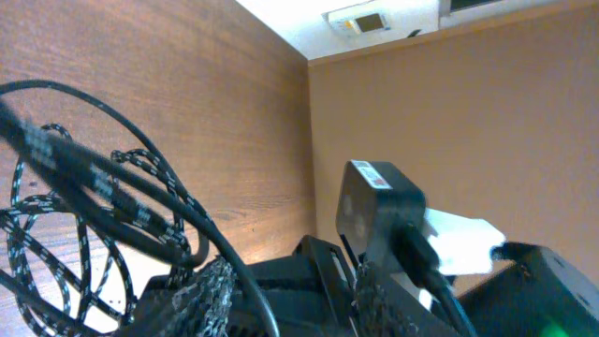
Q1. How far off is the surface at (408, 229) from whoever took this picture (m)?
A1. approx. 0.129 metres

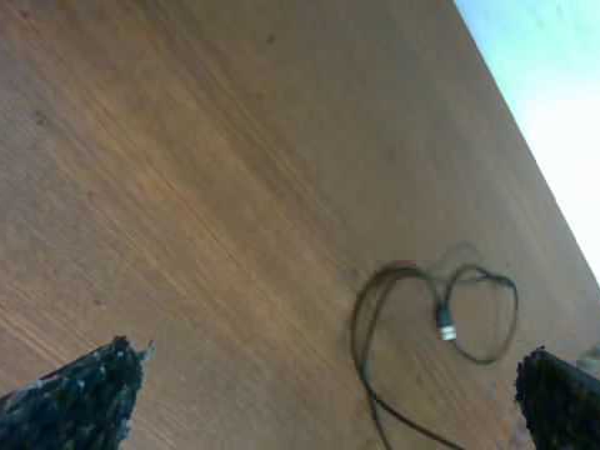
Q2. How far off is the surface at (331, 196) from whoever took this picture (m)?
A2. approx. 0.349 metres

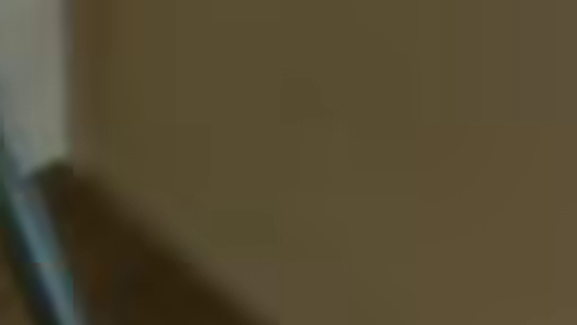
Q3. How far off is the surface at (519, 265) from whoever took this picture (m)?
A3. approx. 0.476 metres

